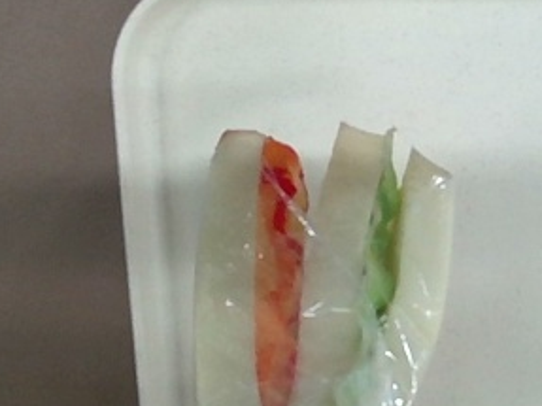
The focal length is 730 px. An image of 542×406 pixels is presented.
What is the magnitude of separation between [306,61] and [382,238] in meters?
0.092

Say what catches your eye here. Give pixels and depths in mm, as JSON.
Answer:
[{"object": "sandwich", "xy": [318, 344], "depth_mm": 143}]

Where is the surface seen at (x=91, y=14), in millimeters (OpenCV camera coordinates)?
(-57, -61, 251)

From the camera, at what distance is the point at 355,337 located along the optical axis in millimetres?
144

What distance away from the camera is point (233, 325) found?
0.147 meters

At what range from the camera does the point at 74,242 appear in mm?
268

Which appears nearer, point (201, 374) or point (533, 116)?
point (201, 374)

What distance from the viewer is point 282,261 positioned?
15.4 centimetres

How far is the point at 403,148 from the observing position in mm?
231

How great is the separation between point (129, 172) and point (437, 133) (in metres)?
0.103

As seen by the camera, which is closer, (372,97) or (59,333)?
(372,97)

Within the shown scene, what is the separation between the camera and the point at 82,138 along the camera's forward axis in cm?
26.0

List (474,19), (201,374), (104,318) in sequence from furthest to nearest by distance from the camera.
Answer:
(104,318), (474,19), (201,374)

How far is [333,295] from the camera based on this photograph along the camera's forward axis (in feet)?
0.491

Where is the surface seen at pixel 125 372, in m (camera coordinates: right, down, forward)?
(-0.052, 0.062, 0.273)

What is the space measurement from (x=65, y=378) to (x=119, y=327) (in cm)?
3.1

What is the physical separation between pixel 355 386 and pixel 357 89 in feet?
0.386

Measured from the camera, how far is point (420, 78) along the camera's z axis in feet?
0.744
